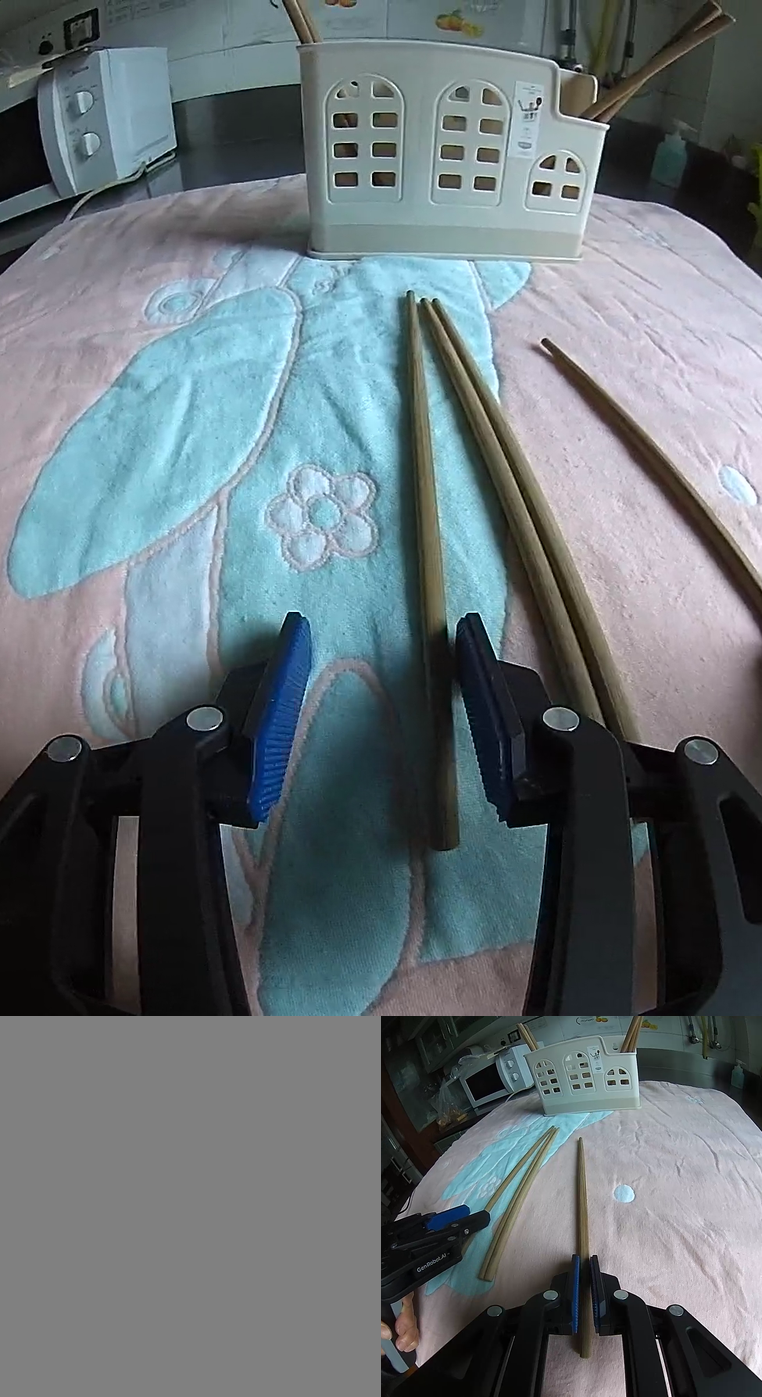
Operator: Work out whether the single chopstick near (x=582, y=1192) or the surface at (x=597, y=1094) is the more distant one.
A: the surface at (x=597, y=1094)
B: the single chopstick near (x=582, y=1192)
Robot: A
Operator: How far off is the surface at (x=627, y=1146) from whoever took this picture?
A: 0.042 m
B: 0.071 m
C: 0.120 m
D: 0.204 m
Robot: D
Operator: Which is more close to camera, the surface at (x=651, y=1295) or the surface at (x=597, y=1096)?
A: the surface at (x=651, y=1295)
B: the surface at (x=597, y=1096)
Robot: A
